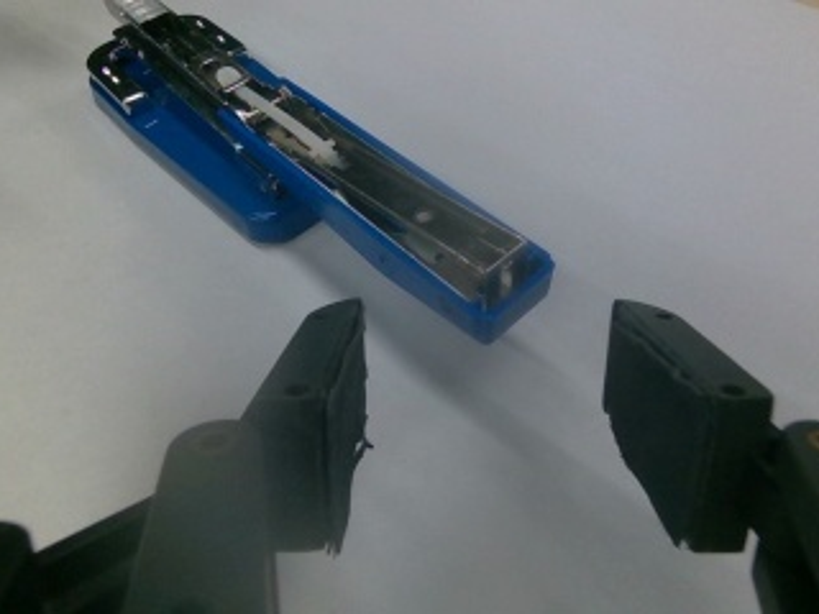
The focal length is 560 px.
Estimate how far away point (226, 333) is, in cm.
15.9
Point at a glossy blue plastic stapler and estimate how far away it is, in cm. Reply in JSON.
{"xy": [287, 170], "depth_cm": 15.5}
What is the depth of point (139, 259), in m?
0.177
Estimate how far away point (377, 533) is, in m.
0.126
